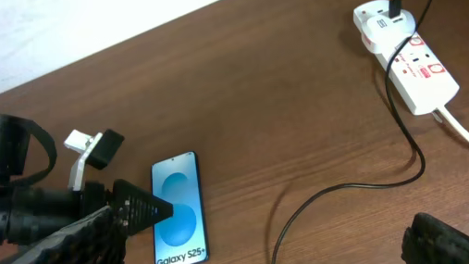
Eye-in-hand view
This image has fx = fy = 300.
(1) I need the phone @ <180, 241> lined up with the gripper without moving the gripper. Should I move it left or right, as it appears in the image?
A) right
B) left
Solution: A
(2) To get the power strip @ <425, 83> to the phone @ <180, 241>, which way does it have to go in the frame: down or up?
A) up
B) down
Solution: B
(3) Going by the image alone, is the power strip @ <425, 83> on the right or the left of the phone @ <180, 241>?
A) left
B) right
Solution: B
